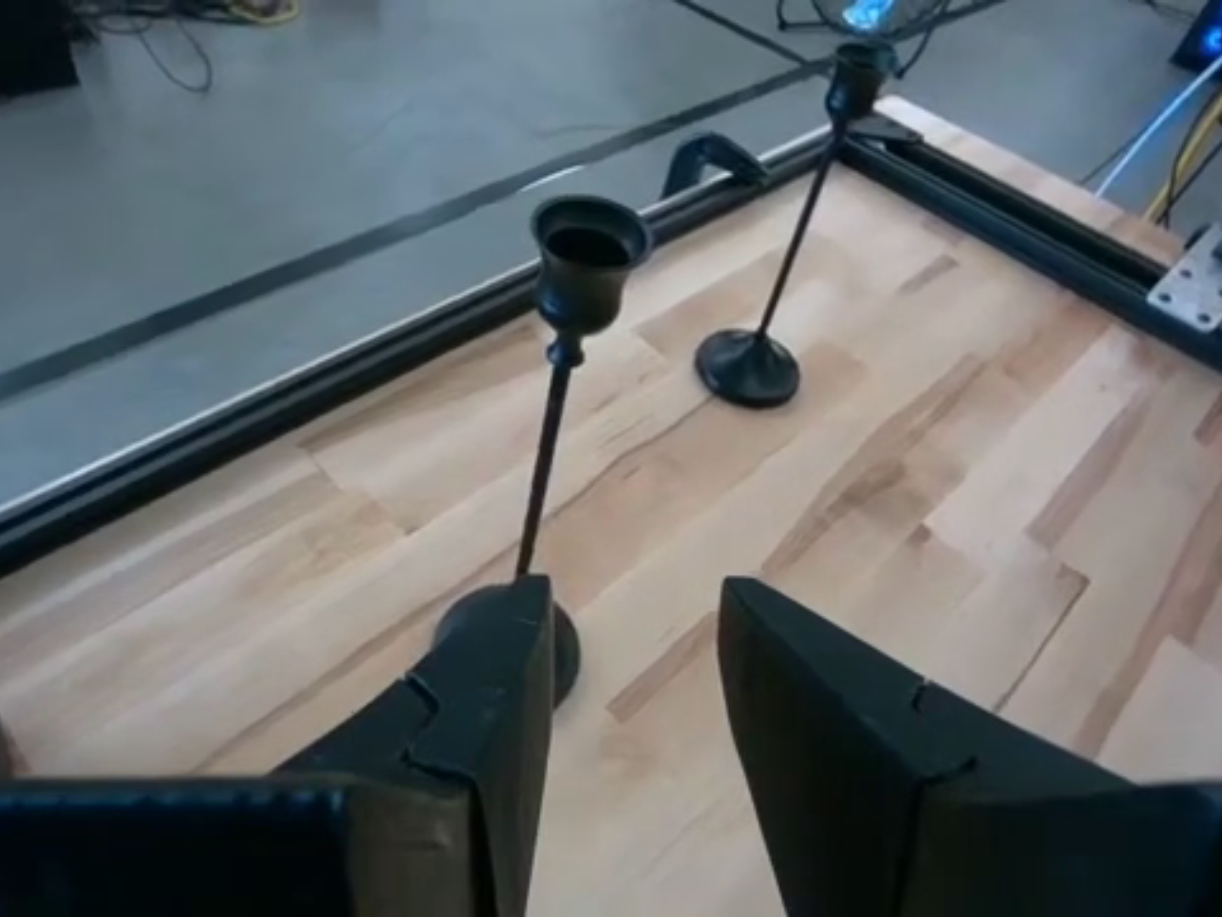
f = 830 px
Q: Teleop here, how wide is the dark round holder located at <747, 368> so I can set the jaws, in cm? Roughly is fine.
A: 7 cm
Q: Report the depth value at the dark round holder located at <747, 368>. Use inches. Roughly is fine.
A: 21 in
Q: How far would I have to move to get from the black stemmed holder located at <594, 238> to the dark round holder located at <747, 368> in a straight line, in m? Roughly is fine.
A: 0.32 m
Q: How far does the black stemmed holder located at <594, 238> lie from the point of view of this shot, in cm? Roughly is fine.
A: 22 cm
